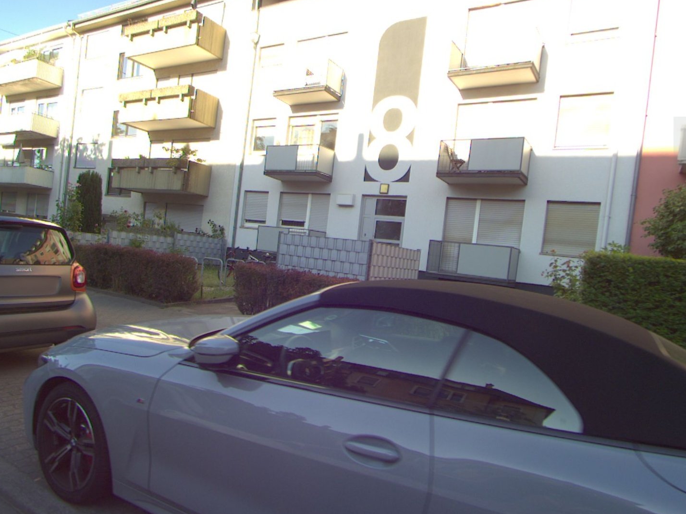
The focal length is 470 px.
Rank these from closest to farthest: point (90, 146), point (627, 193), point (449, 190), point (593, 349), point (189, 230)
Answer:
point (593, 349)
point (627, 193)
point (449, 190)
point (189, 230)
point (90, 146)

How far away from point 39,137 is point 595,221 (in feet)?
90.8

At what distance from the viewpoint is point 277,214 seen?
58.9 feet

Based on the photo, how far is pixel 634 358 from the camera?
1.59 m

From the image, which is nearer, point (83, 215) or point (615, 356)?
point (615, 356)

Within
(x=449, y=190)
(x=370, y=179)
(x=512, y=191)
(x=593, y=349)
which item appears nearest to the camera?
(x=593, y=349)

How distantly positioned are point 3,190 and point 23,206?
8.90 ft

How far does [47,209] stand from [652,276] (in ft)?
95.9

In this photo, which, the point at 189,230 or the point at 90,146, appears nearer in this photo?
the point at 189,230

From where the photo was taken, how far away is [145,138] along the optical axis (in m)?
22.2

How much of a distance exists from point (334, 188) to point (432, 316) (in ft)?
49.1

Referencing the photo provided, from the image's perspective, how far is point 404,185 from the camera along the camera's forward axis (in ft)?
49.9

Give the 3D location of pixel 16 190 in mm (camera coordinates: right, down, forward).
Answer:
(-19580, -3847, 28267)

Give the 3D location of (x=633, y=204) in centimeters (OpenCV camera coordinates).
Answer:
(716, -125, 1184)

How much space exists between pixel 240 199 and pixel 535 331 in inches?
708

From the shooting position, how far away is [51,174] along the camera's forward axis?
85.4ft

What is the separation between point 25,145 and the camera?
27913mm

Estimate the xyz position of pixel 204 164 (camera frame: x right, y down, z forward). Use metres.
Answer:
(-5.89, -3.78, 20.21)

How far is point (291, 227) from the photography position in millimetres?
17760

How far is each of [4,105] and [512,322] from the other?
36.5 meters

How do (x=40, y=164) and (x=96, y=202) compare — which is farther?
(x=40, y=164)

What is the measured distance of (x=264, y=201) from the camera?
60.6ft

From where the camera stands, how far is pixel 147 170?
22073 mm
